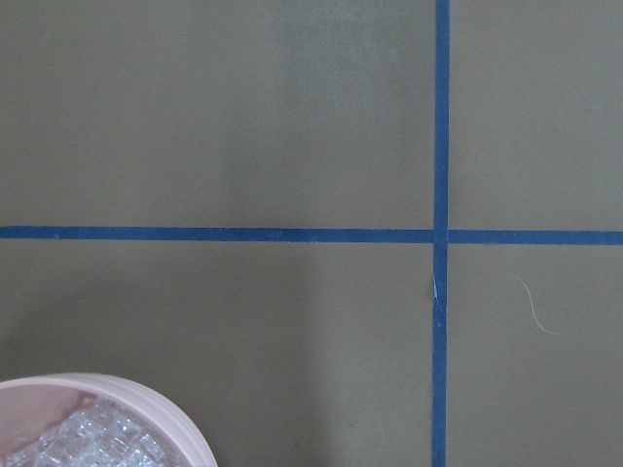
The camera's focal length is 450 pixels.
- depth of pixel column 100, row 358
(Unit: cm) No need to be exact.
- It's 34 centimeters away.
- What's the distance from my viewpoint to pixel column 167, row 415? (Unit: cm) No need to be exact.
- Roughly 26 centimeters from the viewpoint.
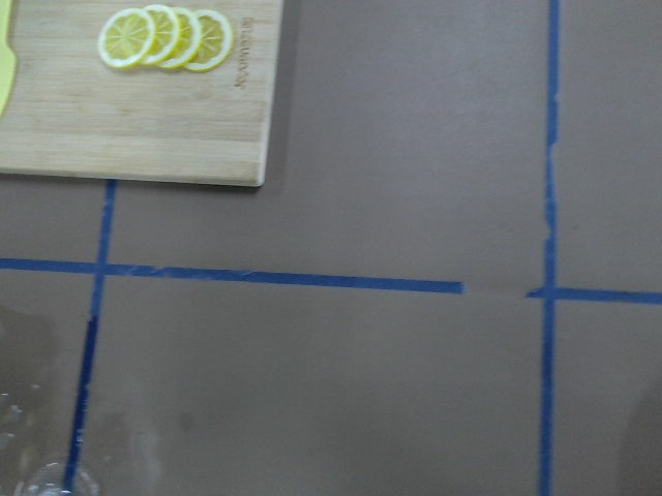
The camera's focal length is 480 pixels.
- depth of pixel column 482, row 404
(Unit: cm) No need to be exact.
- It's 40 centimeters away.
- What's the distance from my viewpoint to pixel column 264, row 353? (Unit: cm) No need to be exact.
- Roughly 42 centimeters from the viewpoint.
